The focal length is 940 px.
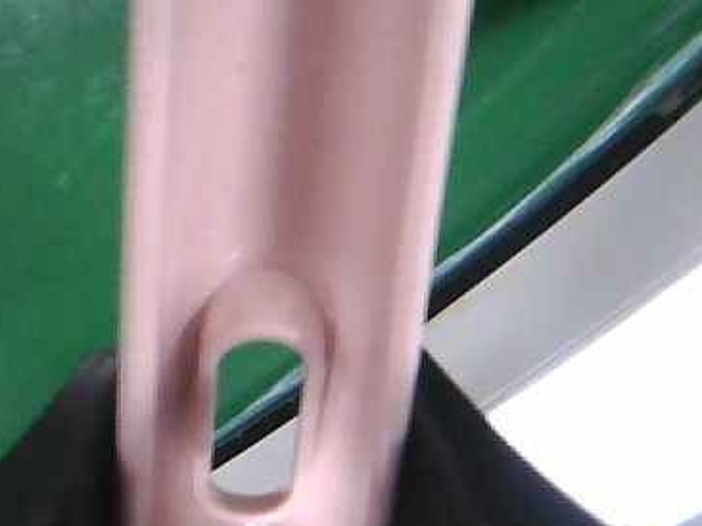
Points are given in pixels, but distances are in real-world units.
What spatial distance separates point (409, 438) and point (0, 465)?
0.133 ft

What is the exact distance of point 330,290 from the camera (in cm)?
10.9

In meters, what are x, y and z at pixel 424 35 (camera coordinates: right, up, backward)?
(0.008, 0.024, -0.101)

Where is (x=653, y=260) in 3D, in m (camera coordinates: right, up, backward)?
(0.054, 0.001, -0.178)

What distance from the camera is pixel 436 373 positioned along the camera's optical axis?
107 millimetres

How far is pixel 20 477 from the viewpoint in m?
0.086

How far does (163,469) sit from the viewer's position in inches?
3.39

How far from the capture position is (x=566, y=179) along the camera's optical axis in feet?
0.669

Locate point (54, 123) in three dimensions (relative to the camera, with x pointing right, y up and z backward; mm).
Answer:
(-61, 28, -188)

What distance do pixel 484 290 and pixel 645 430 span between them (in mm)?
41

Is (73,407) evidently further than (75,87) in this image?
No

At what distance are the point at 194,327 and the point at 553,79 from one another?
0.358 feet

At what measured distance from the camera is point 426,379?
105mm

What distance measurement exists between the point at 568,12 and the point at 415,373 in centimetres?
10.1

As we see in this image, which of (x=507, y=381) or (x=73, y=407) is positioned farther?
(x=507, y=381)

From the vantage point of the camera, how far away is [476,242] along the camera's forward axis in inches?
8.56

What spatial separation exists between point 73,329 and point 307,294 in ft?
0.443

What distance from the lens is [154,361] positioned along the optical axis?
0.103 metres

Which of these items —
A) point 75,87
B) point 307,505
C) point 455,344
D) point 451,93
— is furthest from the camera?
point 455,344

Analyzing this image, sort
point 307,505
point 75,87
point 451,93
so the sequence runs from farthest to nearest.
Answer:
point 75,87 > point 451,93 > point 307,505

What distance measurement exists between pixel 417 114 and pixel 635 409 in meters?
0.114

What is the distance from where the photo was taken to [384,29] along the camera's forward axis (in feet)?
0.339

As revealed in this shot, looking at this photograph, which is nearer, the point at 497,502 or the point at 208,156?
the point at 497,502
